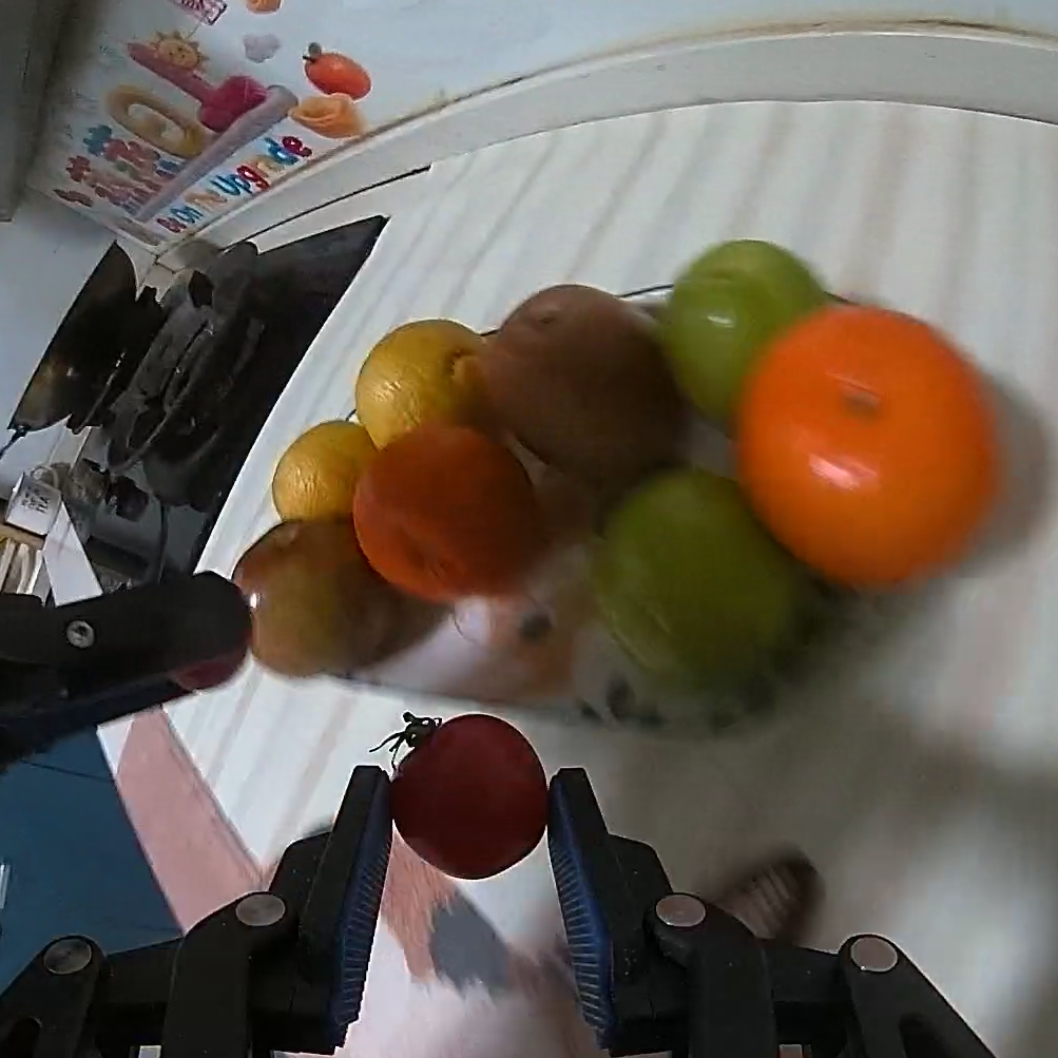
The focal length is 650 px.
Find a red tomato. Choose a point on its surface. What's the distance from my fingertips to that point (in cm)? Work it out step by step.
Where the fingertips would meet: at (472, 800), depth: about 12.9 cm
Red tomato: at (468, 800), depth: about 11.6 cm
Forward = object depth - fingertip depth = 11.6 - 12.9 = -1.3 cm
Right of the fingertips: about -0.1 cm
Down from the fingertips: about -0.4 cm
Straight-line distance = sqrt(forward^2 + right^2 + down^2) = sqrt((-1.3)^2 + (-0.1)^2 + (-0.4)^2) = 1.4 cm
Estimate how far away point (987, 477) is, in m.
0.097
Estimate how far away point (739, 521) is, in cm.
14.2
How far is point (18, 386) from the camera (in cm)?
91.2
